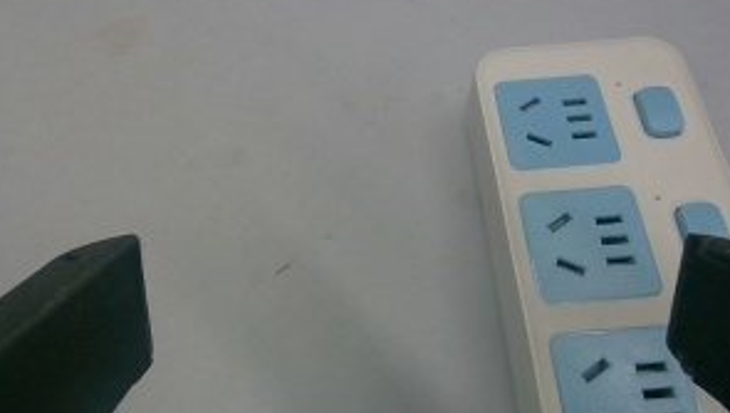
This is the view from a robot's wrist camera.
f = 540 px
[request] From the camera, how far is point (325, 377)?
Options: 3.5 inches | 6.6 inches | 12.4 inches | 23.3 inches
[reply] 6.6 inches
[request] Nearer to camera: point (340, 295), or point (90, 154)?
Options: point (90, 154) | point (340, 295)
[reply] point (340, 295)
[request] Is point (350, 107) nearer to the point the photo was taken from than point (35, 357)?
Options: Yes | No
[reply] No
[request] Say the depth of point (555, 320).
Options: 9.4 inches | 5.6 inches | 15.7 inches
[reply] 5.6 inches
